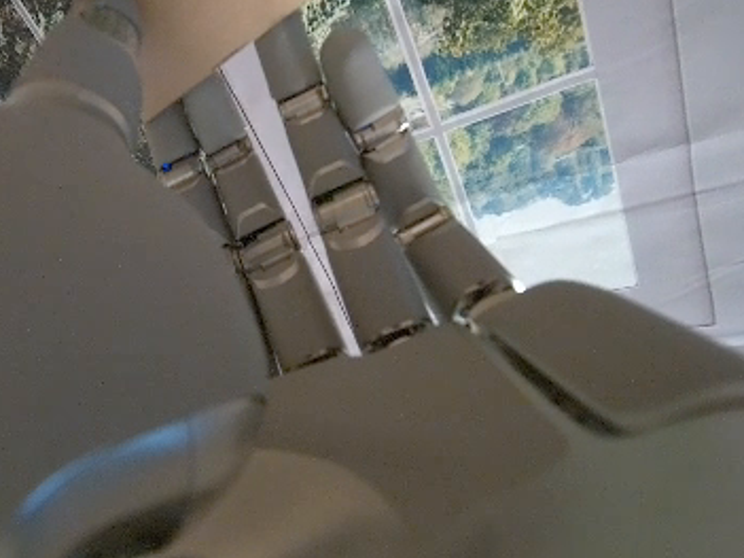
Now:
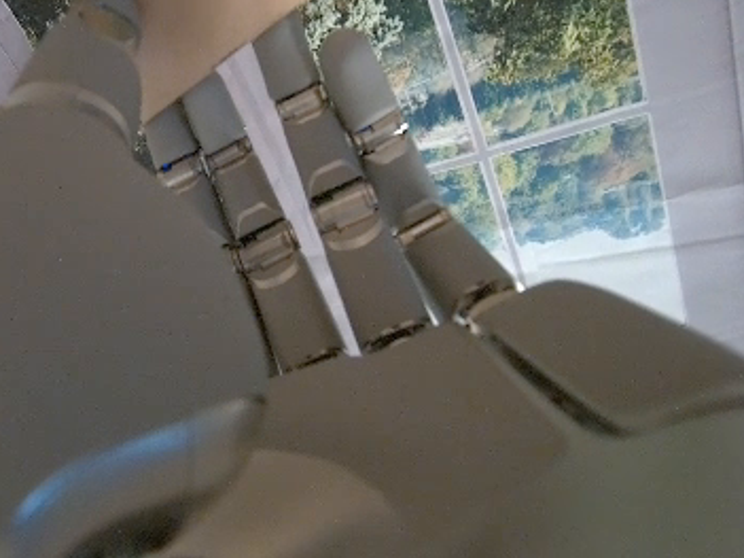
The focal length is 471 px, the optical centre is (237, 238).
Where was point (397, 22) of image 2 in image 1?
out of view
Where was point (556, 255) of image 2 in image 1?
[512, 226]
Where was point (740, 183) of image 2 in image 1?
[683, 144]
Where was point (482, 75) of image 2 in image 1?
[432, 47]
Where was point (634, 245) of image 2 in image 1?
[586, 210]
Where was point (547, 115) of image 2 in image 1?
[498, 86]
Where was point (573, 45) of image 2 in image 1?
[520, 13]
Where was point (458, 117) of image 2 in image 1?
[411, 92]
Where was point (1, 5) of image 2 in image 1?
out of view
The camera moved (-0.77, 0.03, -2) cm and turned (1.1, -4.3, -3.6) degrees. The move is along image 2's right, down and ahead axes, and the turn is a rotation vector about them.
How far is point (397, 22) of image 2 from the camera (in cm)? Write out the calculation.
In image 1: out of view, so can't triangulate
Depth ≈ 40.9 cm
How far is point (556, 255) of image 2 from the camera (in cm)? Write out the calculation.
In image 1: (512, 226)
Lens distortion: small
Without the rotation = (512, 226) rotated by (-1.1, 4.3, 3.6) degrees = (562, 254)
Parallax in x = 562 − 556 = 6 px, too small to triangulate
Depth ≈ 45.1 cm
